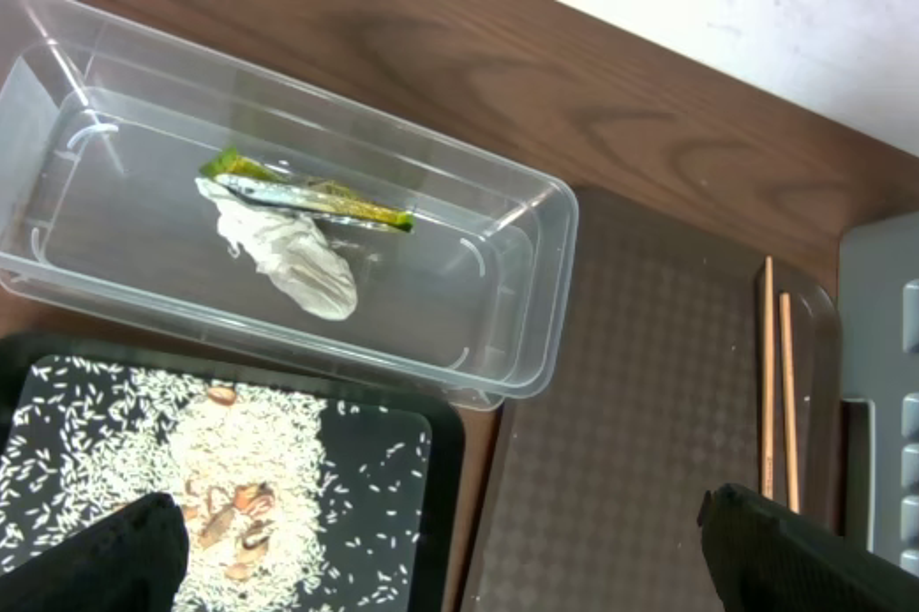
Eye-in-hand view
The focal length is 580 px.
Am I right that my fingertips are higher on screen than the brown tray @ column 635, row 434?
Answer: No
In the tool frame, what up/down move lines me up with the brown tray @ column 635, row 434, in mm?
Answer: Down by 201 mm
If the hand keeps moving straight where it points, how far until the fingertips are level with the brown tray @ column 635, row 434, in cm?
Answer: Approx. 28.5 cm
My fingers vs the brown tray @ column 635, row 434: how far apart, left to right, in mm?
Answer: Right by 152 mm
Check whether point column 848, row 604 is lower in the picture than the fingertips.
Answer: Yes
